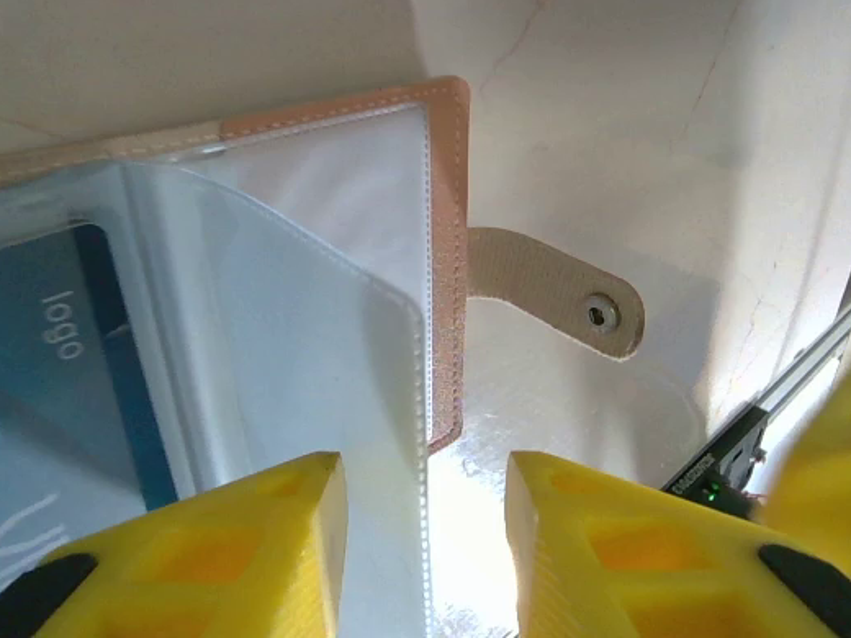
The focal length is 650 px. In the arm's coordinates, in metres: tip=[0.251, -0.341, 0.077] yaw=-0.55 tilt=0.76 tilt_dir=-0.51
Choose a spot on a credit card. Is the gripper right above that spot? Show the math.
Credit card: at (27, 445)
Going straight down, the gripper lands at: (254, 350)
Gap right in the image ≈ -0.041 m
Gap up in the image ≈ 0.004 m
Image right, in the arm's axes = (cos(yaw), sin(yaw)) = (cos(-0.55), sin(-0.55)) = (0.853, -0.523)
Image up, in the arm's axes = (-sin(yaw), cos(yaw)) = (0.523, 0.853)
Move = gap right * image right + gap up * image up = -0.041 * (0.853, -0.523) + 0.004 * (0.523, 0.853) = (-0.033, 0.025) m
New position = tip + move = (0.251, -0.341) + (-0.033, 0.025) = (0.218, -0.316) m
Length of the move = sqrt((-0.033)^2 + 0.025^2) = 0.041 m
Lined up (within 0.02 m)? 0.041 >= 0.02, so no
